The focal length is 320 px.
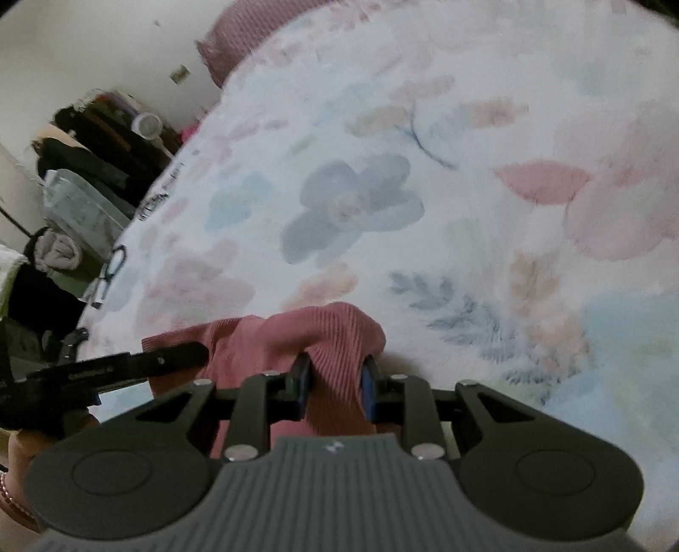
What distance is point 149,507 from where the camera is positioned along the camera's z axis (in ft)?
0.12

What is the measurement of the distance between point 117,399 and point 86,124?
2.32 m

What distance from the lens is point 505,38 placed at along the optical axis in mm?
361

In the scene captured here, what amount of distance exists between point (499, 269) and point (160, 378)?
10.85 inches

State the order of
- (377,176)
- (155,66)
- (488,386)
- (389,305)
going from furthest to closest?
(155,66), (377,176), (389,305), (488,386)

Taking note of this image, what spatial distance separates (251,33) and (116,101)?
1335mm

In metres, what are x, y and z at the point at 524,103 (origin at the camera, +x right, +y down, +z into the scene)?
(0.208, -0.202, 0.263)

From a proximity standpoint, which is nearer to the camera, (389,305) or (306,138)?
(389,305)

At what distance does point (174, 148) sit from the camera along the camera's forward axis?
2.22 m

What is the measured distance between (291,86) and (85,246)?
165.8cm

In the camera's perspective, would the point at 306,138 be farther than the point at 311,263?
Yes

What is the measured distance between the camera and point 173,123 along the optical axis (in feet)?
7.17

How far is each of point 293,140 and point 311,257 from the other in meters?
0.30

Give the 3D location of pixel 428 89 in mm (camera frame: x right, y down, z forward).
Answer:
(131, -282, 377)

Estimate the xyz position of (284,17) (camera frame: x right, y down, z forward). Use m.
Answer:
(-0.280, -1.451, 1.234)

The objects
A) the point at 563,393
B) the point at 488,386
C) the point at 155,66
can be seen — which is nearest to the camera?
the point at 563,393

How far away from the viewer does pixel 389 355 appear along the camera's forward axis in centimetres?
20.3

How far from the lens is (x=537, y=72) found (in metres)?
0.28

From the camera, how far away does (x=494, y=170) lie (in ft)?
0.80

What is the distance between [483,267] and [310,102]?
1.864 feet

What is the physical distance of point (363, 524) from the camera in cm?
3.8

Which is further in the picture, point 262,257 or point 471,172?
point 262,257

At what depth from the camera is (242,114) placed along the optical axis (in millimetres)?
923
